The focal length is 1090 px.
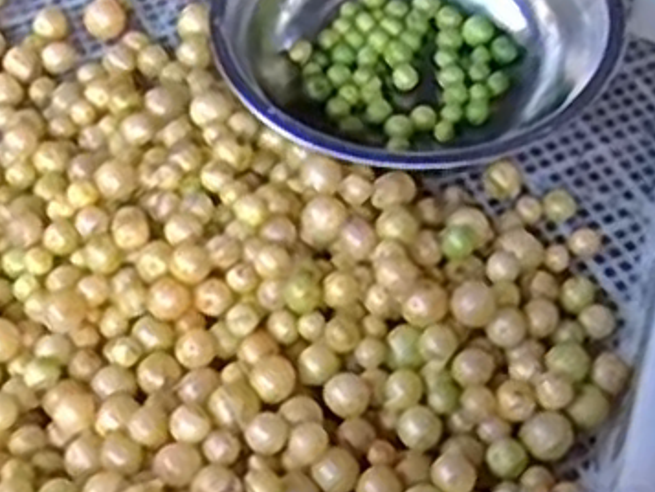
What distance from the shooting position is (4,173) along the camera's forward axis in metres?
0.484

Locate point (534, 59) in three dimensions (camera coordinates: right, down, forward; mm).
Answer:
(102, -91, 531)

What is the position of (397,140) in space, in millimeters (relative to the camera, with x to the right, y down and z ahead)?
(33, -50, 511)

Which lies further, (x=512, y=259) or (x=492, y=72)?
(x=492, y=72)

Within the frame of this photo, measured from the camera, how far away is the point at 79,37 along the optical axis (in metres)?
0.559

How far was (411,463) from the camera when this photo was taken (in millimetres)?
400

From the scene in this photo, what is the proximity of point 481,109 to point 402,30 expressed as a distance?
0.216 ft

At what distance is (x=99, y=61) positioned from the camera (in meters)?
0.537

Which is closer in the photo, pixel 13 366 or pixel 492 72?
pixel 13 366

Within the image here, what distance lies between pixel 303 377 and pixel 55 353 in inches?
3.82

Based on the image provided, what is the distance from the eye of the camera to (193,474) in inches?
15.32

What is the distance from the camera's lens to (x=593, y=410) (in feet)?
1.369

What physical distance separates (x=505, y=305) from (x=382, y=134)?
123 millimetres

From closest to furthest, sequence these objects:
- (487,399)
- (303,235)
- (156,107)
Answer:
(487,399)
(303,235)
(156,107)

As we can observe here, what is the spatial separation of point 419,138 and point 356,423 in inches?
6.56

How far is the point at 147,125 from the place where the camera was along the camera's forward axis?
48.5 centimetres

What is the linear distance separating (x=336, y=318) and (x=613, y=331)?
116 millimetres

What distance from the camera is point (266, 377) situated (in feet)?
1.357

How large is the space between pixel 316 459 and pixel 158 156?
16.0 centimetres

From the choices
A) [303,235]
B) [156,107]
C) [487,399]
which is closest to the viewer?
[487,399]

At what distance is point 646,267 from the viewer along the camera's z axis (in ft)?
1.545

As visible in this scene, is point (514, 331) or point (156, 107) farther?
point (156, 107)

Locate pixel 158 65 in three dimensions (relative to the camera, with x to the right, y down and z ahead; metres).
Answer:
(-0.083, -0.089, 0.538)
